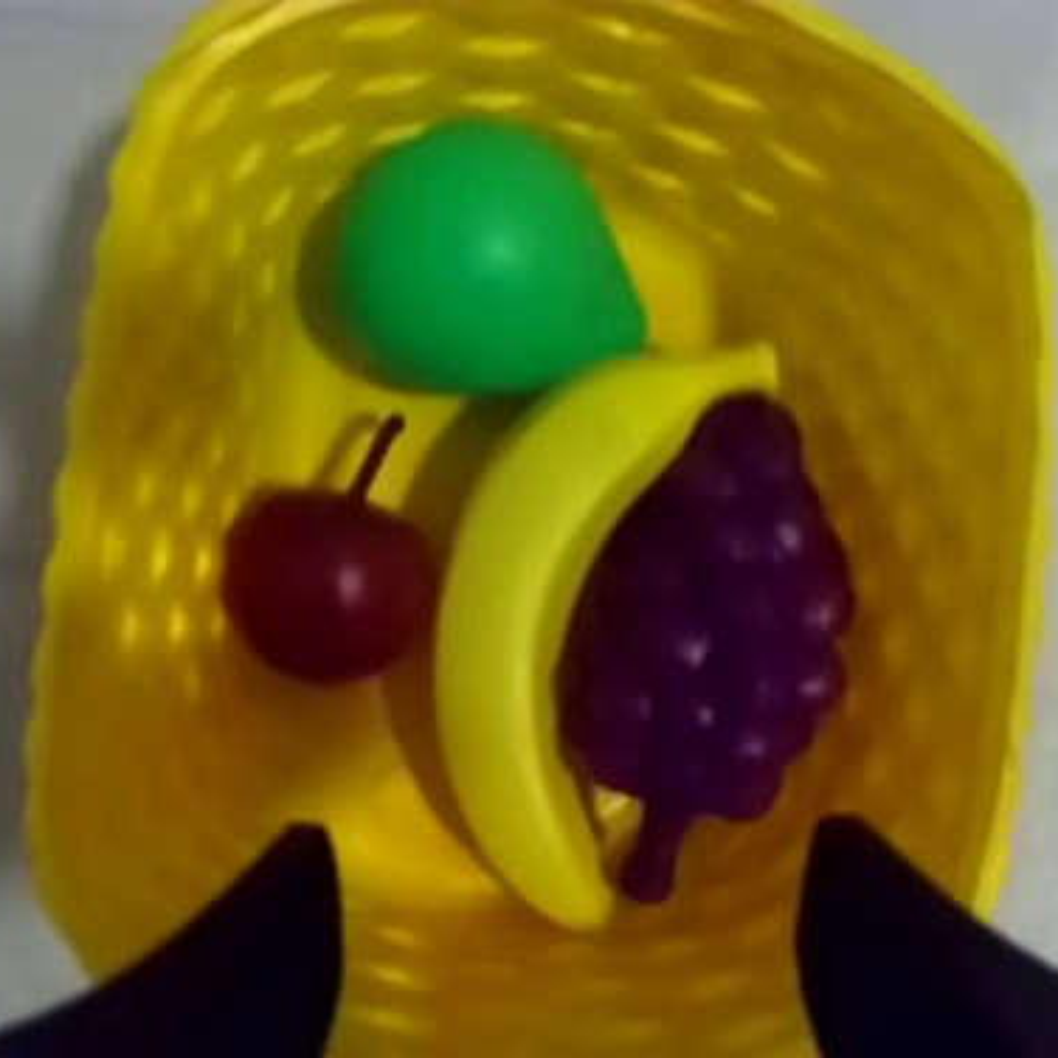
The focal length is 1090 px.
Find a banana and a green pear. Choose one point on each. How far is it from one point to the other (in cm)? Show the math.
Banana: pixel (519, 620), depth ≈ 25.7 cm
Green pear: pixel (474, 263), depth ≈ 25.0 cm
Gap in the image plane ≈ 8.5 cm
Depth gap = 25.7 - 25.0 = 0.7 cm
Straight-line distance = √(gap in the image plane² + depth gap²) = √(8.5² + 0.7²) = 8.5 cm
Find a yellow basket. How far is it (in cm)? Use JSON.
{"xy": [927, 423], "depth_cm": 24.2}
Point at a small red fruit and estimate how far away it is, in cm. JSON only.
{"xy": [327, 583], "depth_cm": 25.4}
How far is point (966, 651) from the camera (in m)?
0.224
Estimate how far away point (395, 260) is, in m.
0.252
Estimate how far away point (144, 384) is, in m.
0.217
